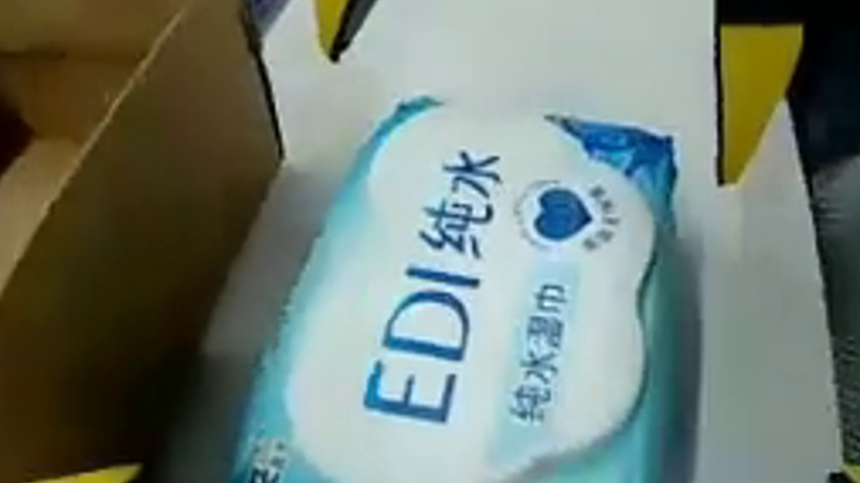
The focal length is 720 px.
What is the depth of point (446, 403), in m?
0.138
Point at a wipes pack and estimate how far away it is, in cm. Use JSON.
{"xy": [453, 437], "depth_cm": 13.3}
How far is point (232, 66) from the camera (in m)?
0.217
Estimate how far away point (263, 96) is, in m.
0.246
